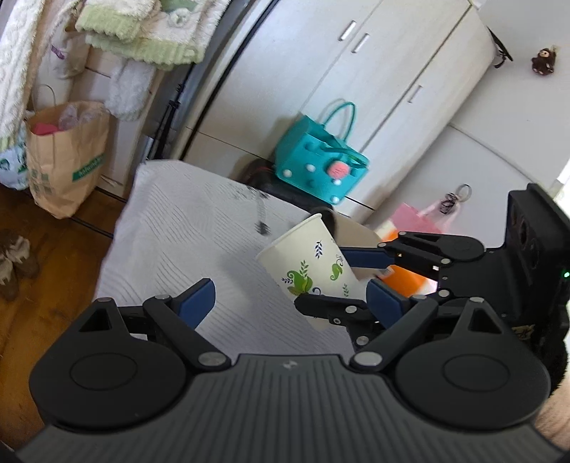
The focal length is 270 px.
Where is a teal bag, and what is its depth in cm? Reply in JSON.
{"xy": [315, 161], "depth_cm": 86.9}
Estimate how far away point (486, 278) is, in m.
0.148
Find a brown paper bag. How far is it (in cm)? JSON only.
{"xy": [64, 161], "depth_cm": 56.6}
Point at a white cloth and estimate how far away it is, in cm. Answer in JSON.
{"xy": [187, 225], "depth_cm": 25.7}
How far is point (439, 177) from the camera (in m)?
1.154
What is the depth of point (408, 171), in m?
1.301
